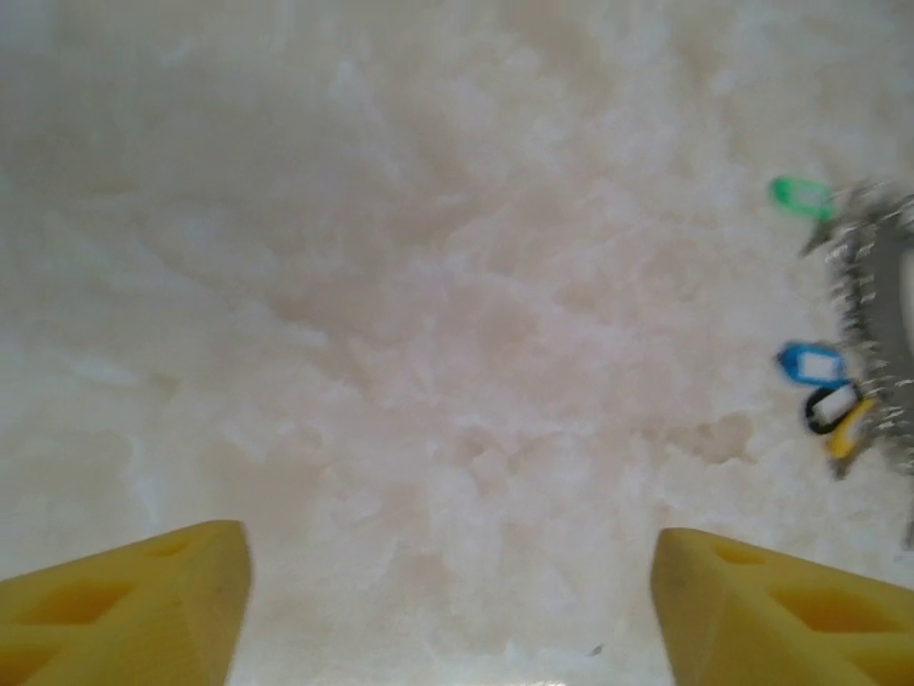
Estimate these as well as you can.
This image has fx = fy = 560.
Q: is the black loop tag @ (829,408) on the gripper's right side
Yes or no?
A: Yes
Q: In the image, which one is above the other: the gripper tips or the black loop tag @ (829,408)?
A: The black loop tag @ (829,408)
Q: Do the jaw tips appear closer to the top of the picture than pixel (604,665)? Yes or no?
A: Yes
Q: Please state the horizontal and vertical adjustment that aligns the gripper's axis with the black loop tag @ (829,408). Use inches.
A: Right 8.8 inches; down 4.1 inches
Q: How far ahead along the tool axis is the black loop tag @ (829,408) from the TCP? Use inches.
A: 8.3 inches
